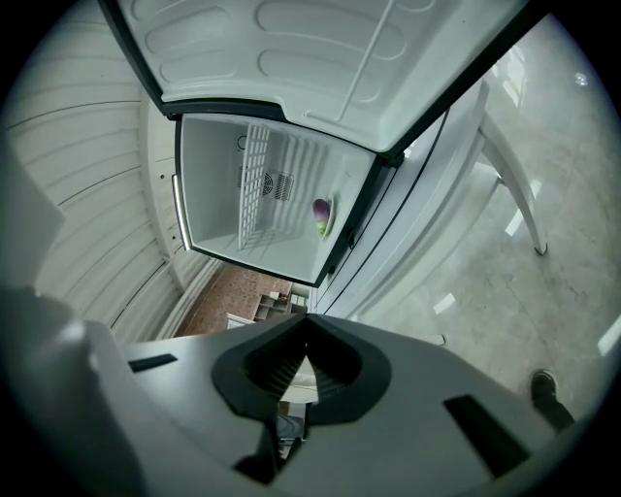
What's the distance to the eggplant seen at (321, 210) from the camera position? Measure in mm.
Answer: Approximately 398 millimetres.
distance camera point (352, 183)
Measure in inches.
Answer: Approximately 11.6 inches.
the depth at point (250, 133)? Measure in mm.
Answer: Approximately 251 millimetres.
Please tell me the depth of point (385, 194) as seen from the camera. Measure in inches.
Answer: Approximately 10.2 inches.
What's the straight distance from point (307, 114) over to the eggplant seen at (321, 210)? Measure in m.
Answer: Approximately 0.275 metres.
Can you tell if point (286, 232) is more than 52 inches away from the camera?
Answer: No.
